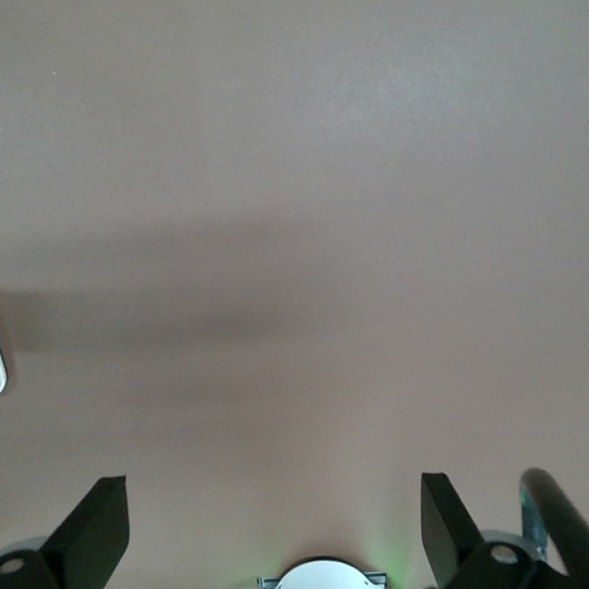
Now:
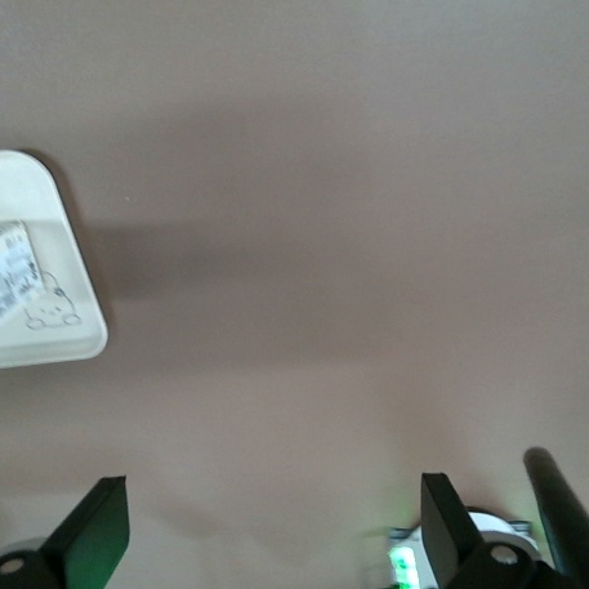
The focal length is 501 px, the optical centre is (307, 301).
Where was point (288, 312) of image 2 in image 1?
[157, 367]
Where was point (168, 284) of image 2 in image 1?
[59, 340]
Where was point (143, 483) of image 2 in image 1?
[31, 527]
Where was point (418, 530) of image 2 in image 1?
[284, 580]
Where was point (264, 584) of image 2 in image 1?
out of view
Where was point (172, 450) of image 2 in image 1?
[58, 493]
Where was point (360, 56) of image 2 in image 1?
[205, 172]
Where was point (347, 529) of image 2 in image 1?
[220, 579]
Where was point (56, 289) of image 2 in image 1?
out of view
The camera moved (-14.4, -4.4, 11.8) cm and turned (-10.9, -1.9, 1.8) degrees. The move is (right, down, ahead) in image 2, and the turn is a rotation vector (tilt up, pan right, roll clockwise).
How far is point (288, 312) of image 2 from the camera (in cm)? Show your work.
Match in image 1: (157, 367)
Lens distortion: small
Corrected for the turn = (157, 367) rotated by (10.9, 1.9, -1.8) degrees = (177, 275)
Shift in x = 177 − 288 = -111 px
Pixels from centre = 177 − 307 = -130 px
Depth = (focal length × move right − pixels from centre × move ahead) ÷ shift = (501 × (-14.4) − (-130) × 11.8) ÷ (-111) = (-7214.4 − (-1534)) ÷ (-111) = -5680.4 ÷ (-111) = 51.2 cm
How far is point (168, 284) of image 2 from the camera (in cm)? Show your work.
Match in image 1: (59, 340)
Lens distortion: small
Corrected for the turn = (59, 340) rotated by (10.9, 1.9, -1.8) degrees = (79, 252)
Shift in x = 79 − 168 = -89 px
Pixels from centre = 79 − 307 = -228 px
Depth = (focal length × move right − pixels from centre × move ahead) ÷ shift = (501 × (-14.4) − (-228) × 11.8) ÷ (-89) = (-7214.4 − (-2690.4)) ÷ (-89) = -4524 ÷ (-89) = 50.8 cm
